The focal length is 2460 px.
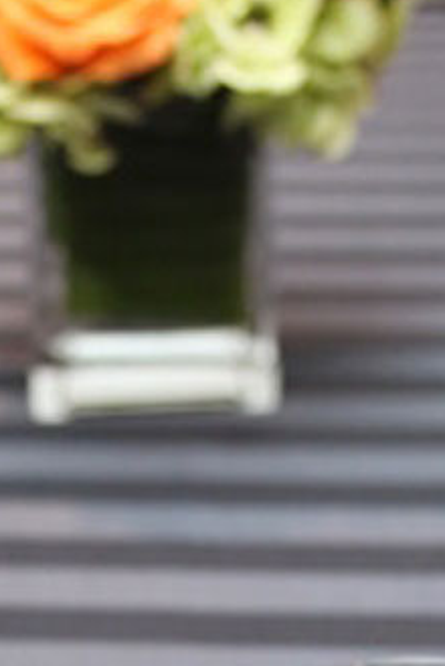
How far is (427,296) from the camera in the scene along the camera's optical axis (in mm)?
1403

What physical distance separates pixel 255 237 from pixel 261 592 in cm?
25

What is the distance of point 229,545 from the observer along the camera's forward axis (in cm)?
107

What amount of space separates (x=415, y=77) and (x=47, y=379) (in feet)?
2.46

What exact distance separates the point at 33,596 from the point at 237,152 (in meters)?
0.28

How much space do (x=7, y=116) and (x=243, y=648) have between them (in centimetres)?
32

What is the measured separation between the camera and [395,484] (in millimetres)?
1136

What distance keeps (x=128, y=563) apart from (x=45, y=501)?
9 cm

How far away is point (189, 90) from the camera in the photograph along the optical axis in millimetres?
1155

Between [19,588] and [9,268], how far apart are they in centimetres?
46

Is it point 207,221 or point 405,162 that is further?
point 405,162

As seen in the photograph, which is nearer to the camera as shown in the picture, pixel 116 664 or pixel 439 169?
pixel 116 664

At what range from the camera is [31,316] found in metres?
1.34

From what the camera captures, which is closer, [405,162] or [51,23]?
[51,23]

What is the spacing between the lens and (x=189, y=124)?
1189 millimetres

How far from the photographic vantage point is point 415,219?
1.55 metres

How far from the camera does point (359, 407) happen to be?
1.24 meters

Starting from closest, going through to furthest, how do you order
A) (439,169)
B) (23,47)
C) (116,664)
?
(116,664) → (23,47) → (439,169)

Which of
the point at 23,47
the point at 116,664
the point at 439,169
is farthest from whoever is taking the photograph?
the point at 439,169

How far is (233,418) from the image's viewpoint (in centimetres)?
123

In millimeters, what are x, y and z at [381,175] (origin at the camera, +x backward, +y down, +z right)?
(-1650, -105, 106)

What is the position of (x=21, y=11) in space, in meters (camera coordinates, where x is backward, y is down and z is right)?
(-1.12, -0.15, -0.09)

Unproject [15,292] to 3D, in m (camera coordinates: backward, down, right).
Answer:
(-1.42, -0.02, -0.12)
